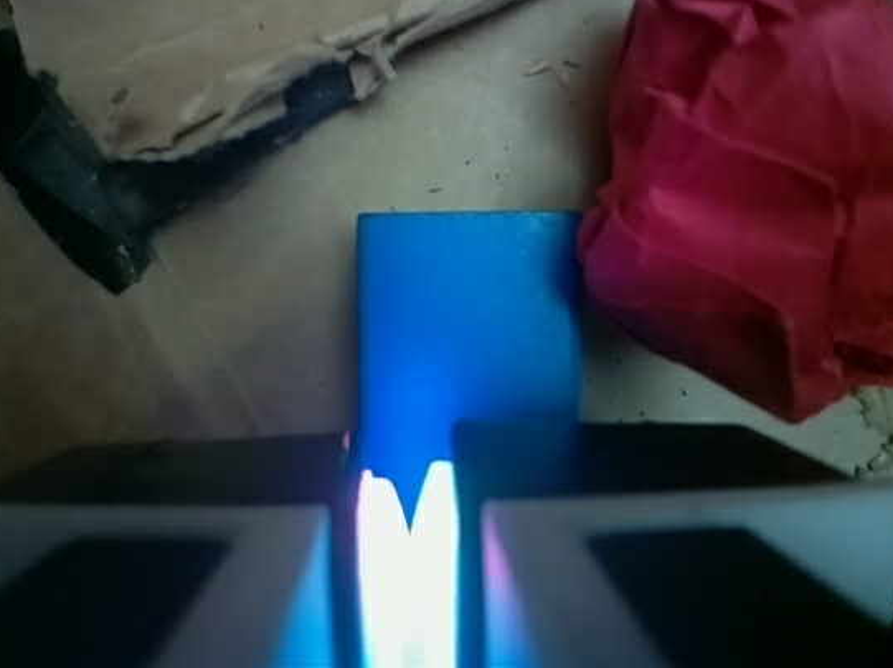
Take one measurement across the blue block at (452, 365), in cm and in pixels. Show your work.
True span ≈ 2.9 cm
Opposite edges: (360, 365), (580, 365)
Span in pixels = 580 − 360 = 220 px
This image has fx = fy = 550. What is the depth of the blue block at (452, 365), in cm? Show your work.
Distance from the camera = focal length × true span / span in pixels = 550 × 2.9 / 220 = 7.2 cm
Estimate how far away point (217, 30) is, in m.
0.084
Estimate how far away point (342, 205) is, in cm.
9.1
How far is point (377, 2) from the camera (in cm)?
8.4
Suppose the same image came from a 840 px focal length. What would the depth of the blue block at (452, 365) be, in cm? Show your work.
Distance from the camera = focal length × true span / span in pixels = 840 × 2.9 / 220 = 11.1 cm
